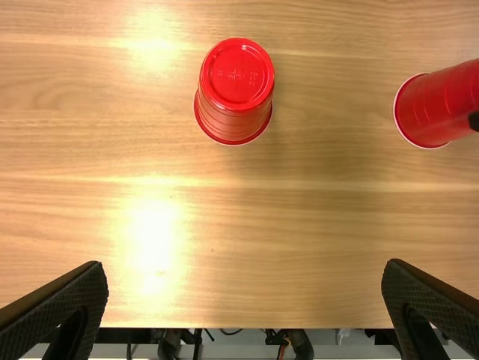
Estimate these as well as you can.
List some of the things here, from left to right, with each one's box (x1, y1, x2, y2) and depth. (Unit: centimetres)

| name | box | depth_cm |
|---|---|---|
| red plastic cup | [194, 38, 275, 146] | 24.5 |
| red plastic cup | [394, 59, 479, 149] | 31.7 |

